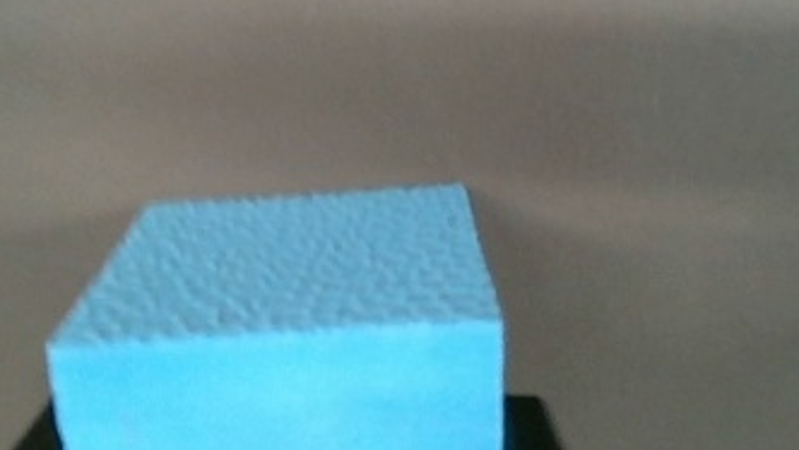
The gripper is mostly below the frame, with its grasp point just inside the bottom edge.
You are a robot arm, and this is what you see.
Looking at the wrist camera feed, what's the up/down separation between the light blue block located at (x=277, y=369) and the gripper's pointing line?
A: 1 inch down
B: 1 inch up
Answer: B
